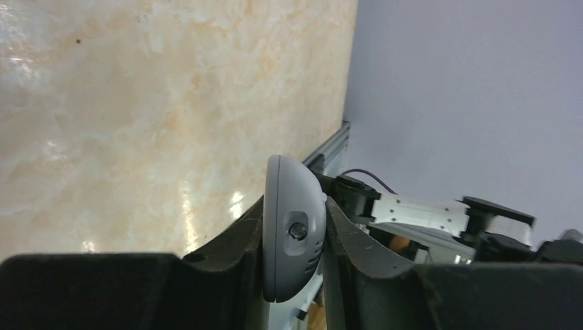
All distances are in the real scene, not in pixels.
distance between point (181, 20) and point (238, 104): 12 centimeters
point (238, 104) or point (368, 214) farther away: Point (368, 214)
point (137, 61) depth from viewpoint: 23 centimeters
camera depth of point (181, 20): 26 centimeters
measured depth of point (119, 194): 25 centimeters
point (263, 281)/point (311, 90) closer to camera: Point (263, 281)
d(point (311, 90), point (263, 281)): 50 centimeters
